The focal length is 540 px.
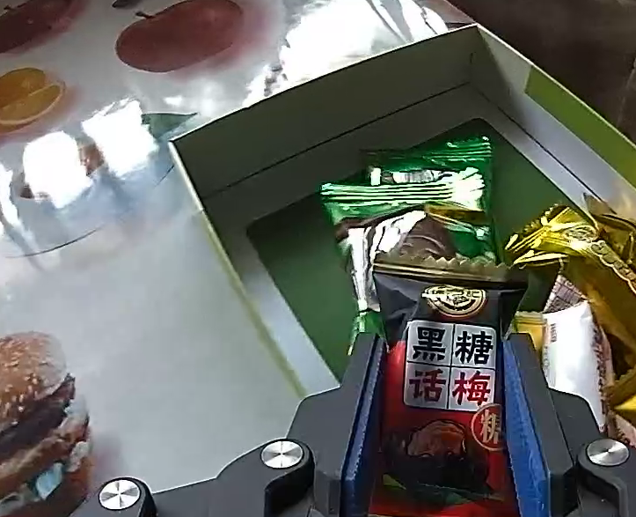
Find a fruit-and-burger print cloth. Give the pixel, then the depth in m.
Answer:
[1, 258], 0.218 m

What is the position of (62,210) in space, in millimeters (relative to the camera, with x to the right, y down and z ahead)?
(-119, -19, 230)

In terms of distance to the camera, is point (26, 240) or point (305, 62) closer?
point (26, 240)

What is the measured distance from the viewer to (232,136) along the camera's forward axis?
0.666 feet

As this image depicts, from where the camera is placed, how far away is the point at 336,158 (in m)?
0.225

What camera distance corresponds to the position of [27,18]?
13.66 inches

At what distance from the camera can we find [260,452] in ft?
0.278

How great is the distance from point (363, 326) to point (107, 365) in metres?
0.104

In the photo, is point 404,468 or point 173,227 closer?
point 404,468

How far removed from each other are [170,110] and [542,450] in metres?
0.240

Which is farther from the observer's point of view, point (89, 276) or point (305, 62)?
point (305, 62)

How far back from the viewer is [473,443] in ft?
0.345

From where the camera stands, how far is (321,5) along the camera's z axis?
0.308 metres

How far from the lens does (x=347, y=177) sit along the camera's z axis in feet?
0.719

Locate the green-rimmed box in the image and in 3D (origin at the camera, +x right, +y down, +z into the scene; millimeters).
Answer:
(353, 89), at (13, -69, 216)

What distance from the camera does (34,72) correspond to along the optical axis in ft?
0.982

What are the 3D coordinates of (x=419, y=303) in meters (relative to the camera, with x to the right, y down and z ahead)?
(0.022, 0.010, 0.120)

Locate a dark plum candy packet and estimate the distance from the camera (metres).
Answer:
[446, 406], 0.109 metres

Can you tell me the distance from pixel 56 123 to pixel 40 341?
130 mm

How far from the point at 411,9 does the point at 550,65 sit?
272 mm
